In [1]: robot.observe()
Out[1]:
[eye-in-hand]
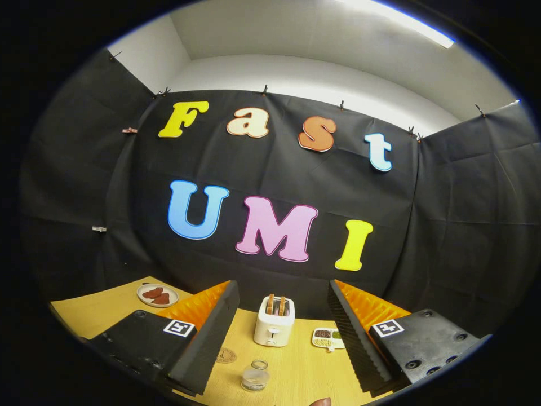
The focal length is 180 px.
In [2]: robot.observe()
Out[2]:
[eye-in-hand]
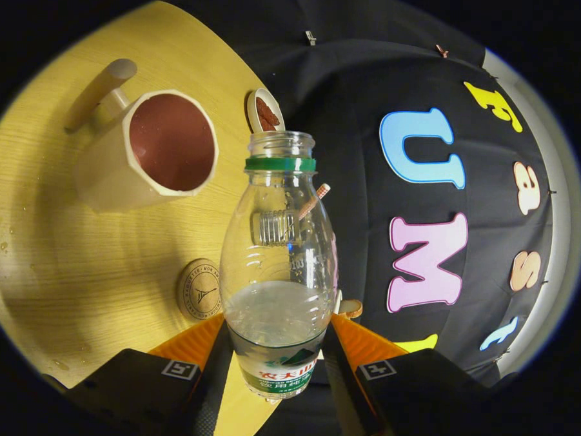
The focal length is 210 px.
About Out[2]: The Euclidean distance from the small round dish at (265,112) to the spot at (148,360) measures 637 mm.
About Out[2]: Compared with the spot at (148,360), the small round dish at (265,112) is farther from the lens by 476 mm.
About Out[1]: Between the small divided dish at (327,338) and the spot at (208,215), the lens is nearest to the small divided dish at (327,338).
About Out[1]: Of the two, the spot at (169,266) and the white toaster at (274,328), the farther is the spot at (169,266).
